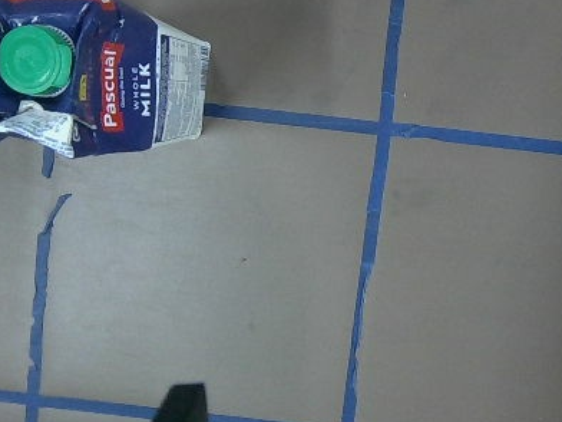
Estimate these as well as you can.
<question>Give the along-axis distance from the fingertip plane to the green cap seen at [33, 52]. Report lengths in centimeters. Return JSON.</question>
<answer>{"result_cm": 14.1}</answer>
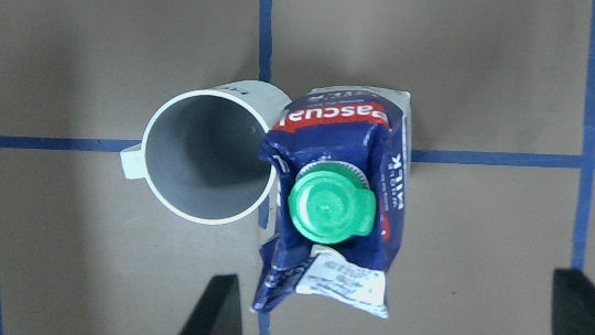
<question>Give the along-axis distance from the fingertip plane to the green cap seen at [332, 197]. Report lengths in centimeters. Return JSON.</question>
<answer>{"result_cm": 3.7}</answer>
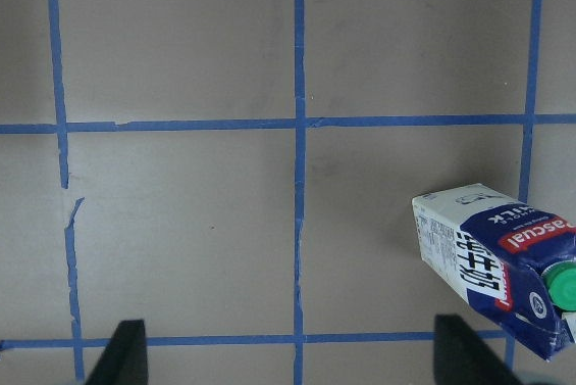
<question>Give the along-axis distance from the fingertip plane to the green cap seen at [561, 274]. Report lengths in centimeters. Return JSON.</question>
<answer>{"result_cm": 15.5}</answer>
